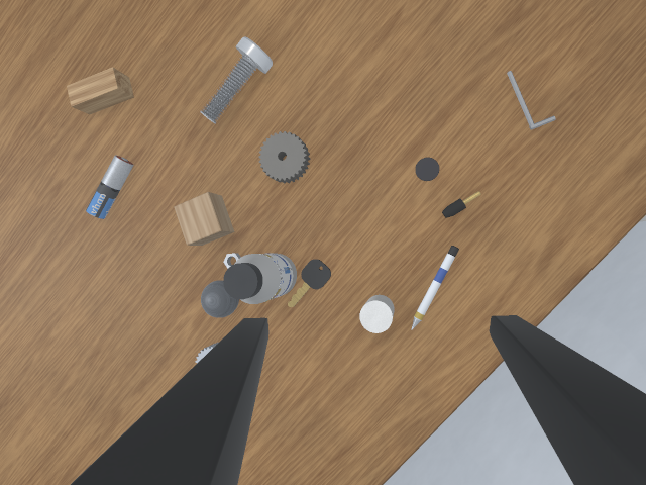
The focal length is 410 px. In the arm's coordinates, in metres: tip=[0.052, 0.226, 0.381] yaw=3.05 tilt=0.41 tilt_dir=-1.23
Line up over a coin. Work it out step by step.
Coin: pixel (427, 169)
Going straight down, the gripper lands at: (398, 272)
Gap right in the picture ≈ 0.029 m
Gap up in the picture ≈ 0.100 m
Picture right, in the arm's axes = (cos(yaw), sin(yaw)) = (cos(3.05), sin(3.05)) = (-0.996, 0.091)
Picture up, in the arm's axes = (-sin(yaw), cos(yaw)) = (-0.091, -0.996)
Move = gap right × picture right + gap up × picture up = 0.029 × (-0.996, 0.091) + 0.100 × (-0.091, -0.996) = (-0.038, -0.097) m
Goal = tip + move = (0.052, 0.226) + (-0.038, -0.097) = (0.014, 0.129) m
Length of the move = √((-0.038)² + (-0.097)²) = 0.104 m
Lined up before the move (within 0.02 m)? 0.104 ≥ 0.02, so no
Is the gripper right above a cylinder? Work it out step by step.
Cylinder: pixel (377, 314)
Going straight down, the gripper lands at: (398, 272)
Gap right in the picture ≈ -0.019 m
Gap up in the picture ≈ -0.034 m
Picture right, in the arm's axes = (cos(yaw), sin(yaw)) = (cos(3.05), sin(3.05)) = (-0.996, 0.091)
Picture up, in the arm's axes = (-sin(yaw), cos(yaw)) = (-0.091, -0.996)
Move = gap right × picture right + gap up × picture up = -0.019 × (-0.996, 0.091) + (-0.034) × (-0.091, -0.996) = (0.022, 0.032) m
Goal = tip + move = (0.052, 0.226) + (0.022, 0.032) = (0.074, 0.258) m
Length of the move = √(0.022² + 0.032²) = 0.039 m
Lined up (within 0.02 m)? 0.039 ≥ 0.02, so no
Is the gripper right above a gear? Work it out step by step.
Gear: pixel (278, 153)
Going straight down, the gripper lands at: (398, 272)
Gap right in the picture ≈ -0.118 m
Gap up in the picture ≈ 0.121 m
Picture right, in the arm's axes = (cos(yaw), sin(yaw)) = (cos(3.05), sin(3.05)) = (-0.996, 0.091)
Picture up, in the arm's axes = (-sin(yaw), cos(yaw)) = (-0.091, -0.996)
Move = gap right × picture right + gap up × picture up = -0.118 × (-0.996, 0.091) + 0.121 × (-0.091, -0.996) = (0.107, -0.131) m
Goal = tip + move = (0.052, 0.226) + (0.107, -0.131) = (0.159, 0.095) m
Length of the move = √(0.107² + (-0.131)²) = 0.169 m
Lined up (within 0.02 m)? 0.169 ≥ 0.02, so no
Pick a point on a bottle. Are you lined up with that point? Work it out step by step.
Bottle: pixel (259, 277)
Going straight down, the gripper lands at: (398, 272)
Gap right in the picture ≈ -0.112 m
Gap up in the picture ≈ 0.001 m
Picture right, in the arm's axes = (cos(yaw), sin(yaw)) = (cos(3.05), sin(3.05)) = (-0.996, 0.091)
Picture up, in the arm's axes = (-sin(yaw), cos(yaw)) = (-0.091, -0.996)
Move = gap right × picture right + gap up × picture up = -0.112 × (-0.996, 0.091) + 0.001 × (-0.091, -0.996) = (0.111, -0.011) m
Goal = tip + move = (0.052, 0.226) + (0.111, -0.011) = (0.163, 0.215) m
Length of the move = √(0.111² + (-0.011)²) = 0.112 m
Lined up (within 0.02 m)? 0.112 ≥ 0.02, so no
